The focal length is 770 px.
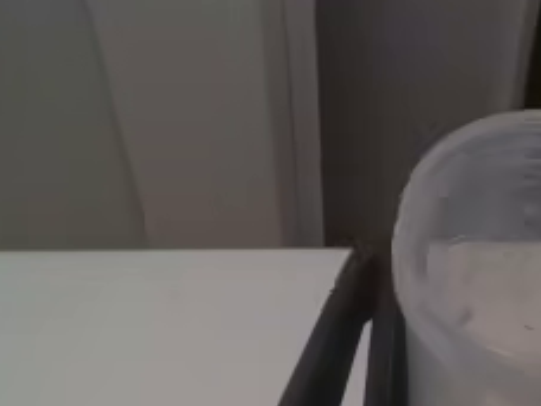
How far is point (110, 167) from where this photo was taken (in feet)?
4.285

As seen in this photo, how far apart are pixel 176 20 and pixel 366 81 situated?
287 mm

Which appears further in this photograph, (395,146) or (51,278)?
(395,146)

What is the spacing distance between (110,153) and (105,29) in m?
0.236

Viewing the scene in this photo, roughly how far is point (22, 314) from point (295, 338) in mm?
121

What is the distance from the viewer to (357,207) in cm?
128.5

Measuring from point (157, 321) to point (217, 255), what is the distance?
4.7 cm

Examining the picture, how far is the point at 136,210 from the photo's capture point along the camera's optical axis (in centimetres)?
135.9

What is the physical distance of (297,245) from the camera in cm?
103.1

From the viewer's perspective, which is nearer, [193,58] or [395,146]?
[193,58]

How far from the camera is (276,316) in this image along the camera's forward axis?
0.355 metres

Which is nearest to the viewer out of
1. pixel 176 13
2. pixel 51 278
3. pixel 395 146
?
pixel 51 278

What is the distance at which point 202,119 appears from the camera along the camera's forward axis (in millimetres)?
1014

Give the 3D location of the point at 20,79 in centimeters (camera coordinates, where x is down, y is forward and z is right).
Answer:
(-16.8, 121.6, -34.1)

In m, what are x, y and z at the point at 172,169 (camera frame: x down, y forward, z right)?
(-0.044, 1.173, -0.133)

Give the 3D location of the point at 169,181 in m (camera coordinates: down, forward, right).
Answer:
(-0.028, 1.208, -0.140)

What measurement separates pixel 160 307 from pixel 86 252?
5.2 cm

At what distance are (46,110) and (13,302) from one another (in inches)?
36.01

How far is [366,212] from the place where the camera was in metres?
1.281

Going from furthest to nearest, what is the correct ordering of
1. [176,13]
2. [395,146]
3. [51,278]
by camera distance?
[395,146]
[176,13]
[51,278]

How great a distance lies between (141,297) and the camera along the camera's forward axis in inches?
14.57

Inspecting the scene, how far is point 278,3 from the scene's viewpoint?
0.808 meters
